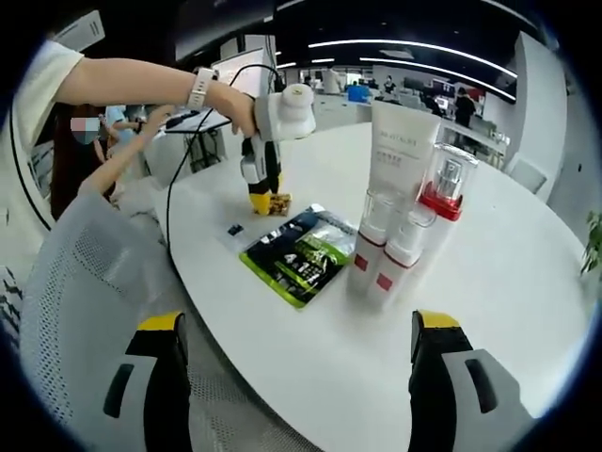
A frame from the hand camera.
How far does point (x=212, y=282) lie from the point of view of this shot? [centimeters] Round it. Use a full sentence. Seen from the camera, point (x=212, y=282) lies at a depth of 23 cm.
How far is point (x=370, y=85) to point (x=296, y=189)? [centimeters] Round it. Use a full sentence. Taking depth into account, point (x=370, y=85) and point (x=296, y=189) are 499 cm apart.
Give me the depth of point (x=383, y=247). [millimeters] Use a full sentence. Looking through the camera, point (x=383, y=247) is about 155 mm away.
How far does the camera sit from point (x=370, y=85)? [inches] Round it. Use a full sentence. From where the picture was taken, point (x=370, y=85) is about 145 in away.
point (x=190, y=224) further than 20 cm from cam yes
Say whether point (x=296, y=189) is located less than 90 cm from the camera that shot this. yes
